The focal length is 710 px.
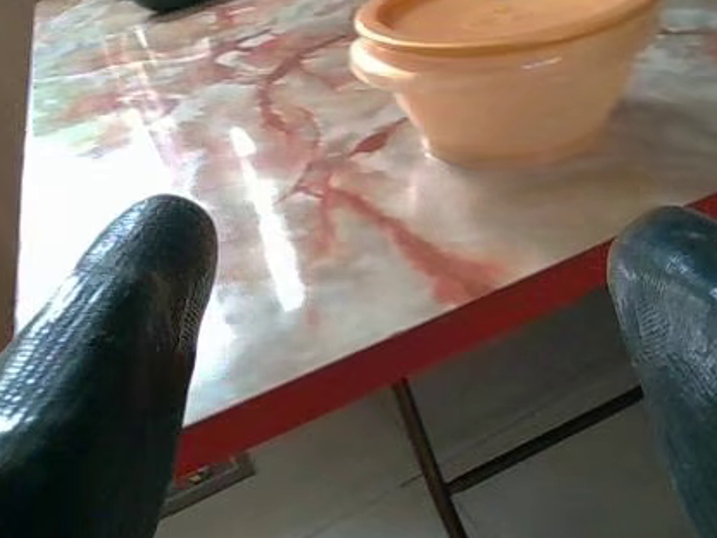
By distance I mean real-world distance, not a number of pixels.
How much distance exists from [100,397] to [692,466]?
0.063 meters

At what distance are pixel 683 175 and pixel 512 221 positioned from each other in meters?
0.069

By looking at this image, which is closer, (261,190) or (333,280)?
(333,280)

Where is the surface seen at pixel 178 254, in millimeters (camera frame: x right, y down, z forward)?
(-23, -2, 89)

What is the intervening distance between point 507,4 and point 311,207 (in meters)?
0.134

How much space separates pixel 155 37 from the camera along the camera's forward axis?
1.924 ft

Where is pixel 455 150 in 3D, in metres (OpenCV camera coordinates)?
(0.041, -0.050, 0.296)

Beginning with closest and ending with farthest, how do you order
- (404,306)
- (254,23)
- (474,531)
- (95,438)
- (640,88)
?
(95,438), (404,306), (640,88), (254,23), (474,531)

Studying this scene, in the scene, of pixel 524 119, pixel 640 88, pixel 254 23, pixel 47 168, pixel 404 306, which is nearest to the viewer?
pixel 404 306

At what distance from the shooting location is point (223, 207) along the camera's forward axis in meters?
0.311

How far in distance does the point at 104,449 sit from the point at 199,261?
0.119 feet

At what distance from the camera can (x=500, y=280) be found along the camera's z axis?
0.765ft

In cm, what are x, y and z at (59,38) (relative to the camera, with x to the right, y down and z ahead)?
(-28.2, -21.7, 65.0)

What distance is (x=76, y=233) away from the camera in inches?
12.58

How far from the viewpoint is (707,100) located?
306 mm

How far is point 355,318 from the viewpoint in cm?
23.2

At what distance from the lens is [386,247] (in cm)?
26.1

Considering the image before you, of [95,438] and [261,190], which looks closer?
[95,438]

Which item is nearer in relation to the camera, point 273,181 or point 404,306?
point 404,306

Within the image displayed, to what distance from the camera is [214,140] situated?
37.9 cm

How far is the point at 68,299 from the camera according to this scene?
0.236 ft

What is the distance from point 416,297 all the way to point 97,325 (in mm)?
171

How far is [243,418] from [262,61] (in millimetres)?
326
